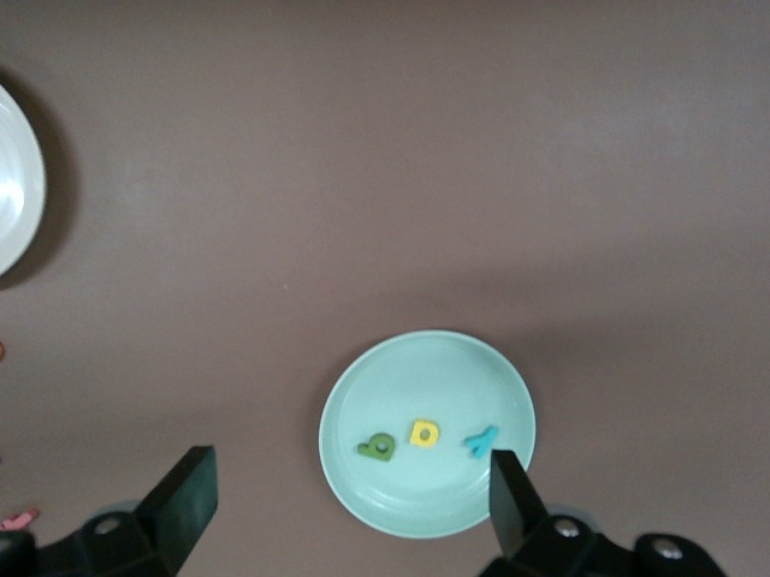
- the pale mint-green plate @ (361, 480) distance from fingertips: 30.2 centimetres
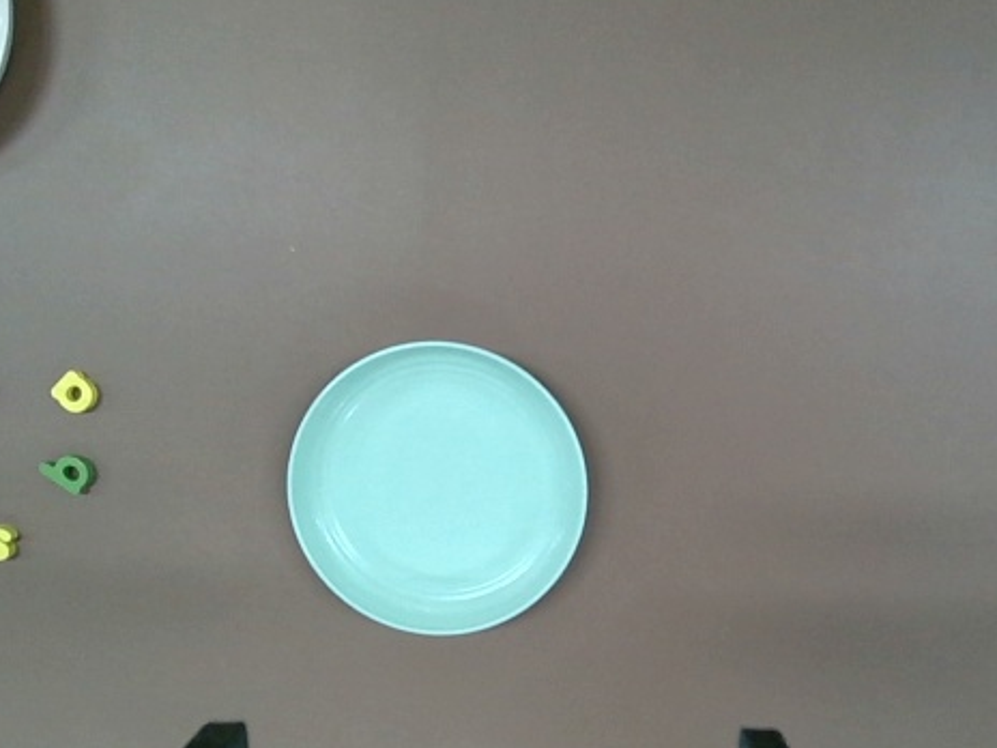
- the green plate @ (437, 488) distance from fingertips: 41.2 centimetres
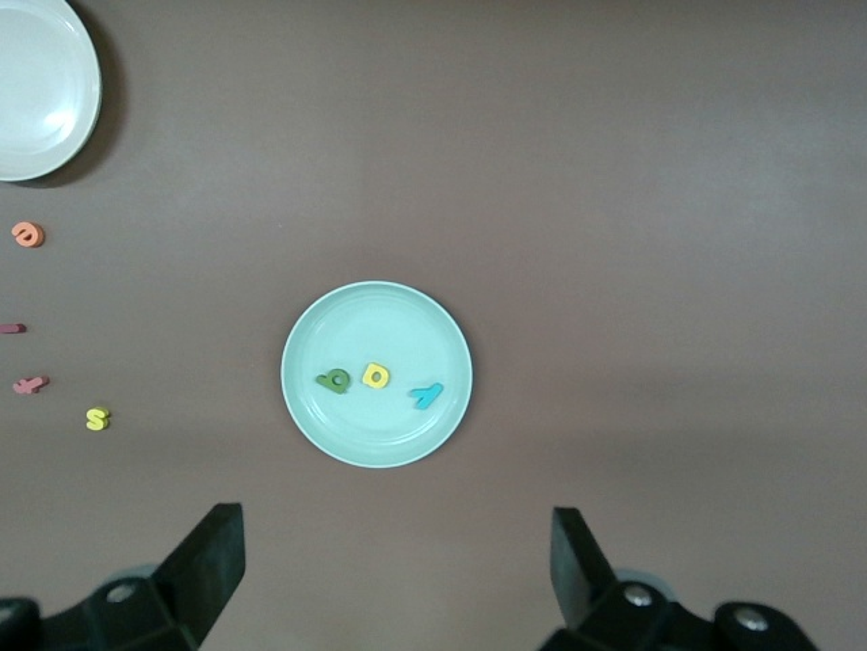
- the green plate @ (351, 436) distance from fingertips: 42.0 centimetres
